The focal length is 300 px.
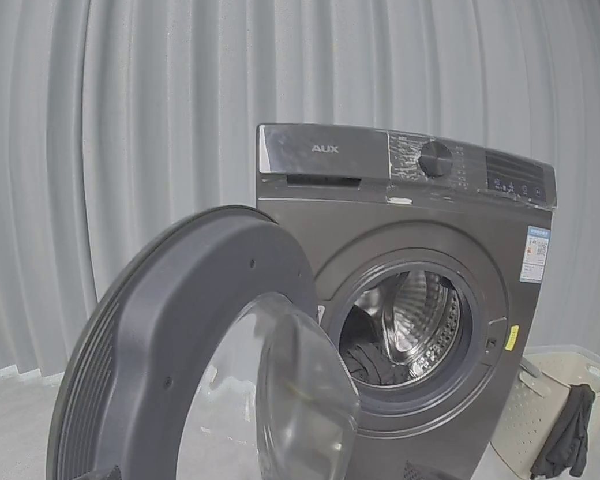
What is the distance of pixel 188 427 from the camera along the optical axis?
17.7 cm

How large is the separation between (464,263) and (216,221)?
0.49 meters

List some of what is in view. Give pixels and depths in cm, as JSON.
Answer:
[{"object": "open door", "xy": [199, 409], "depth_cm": 18.8}]

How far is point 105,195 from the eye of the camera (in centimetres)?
94.7

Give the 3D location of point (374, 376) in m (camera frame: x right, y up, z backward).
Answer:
(0.184, -0.312, -0.656)

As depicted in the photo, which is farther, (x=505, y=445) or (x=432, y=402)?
(x=505, y=445)

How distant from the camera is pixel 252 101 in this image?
97.5cm

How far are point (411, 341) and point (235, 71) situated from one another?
1027 millimetres

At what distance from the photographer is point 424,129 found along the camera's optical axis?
1.03 m

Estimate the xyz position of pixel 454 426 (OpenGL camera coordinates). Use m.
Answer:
(0.375, -0.403, -0.571)

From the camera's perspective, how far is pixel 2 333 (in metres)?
0.94

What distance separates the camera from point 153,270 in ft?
0.58

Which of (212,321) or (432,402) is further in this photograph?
(432,402)

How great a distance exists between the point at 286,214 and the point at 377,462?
0.59 m

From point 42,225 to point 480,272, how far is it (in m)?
1.36

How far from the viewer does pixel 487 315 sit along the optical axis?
562 millimetres

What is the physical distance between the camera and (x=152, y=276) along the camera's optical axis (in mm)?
173

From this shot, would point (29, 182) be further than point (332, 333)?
Yes
